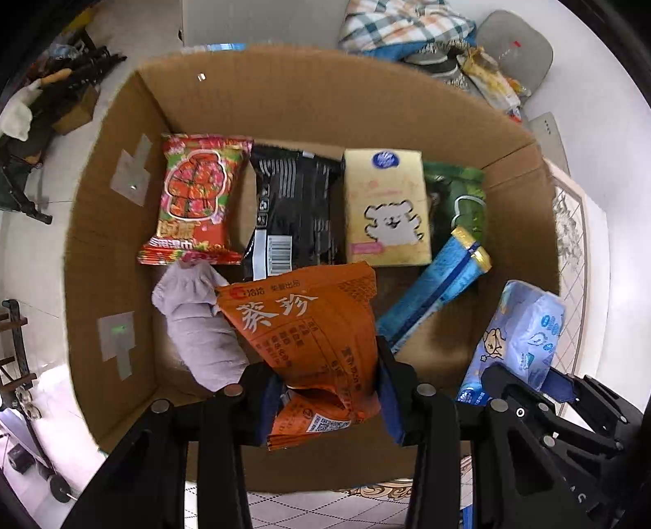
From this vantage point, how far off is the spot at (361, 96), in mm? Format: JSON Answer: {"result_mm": 148}
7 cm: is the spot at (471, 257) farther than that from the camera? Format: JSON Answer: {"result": true}
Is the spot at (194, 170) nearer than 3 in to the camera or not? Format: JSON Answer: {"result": false}
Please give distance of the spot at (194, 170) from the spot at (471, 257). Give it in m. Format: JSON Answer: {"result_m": 0.217}
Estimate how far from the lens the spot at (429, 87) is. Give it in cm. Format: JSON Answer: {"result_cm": 13.0}
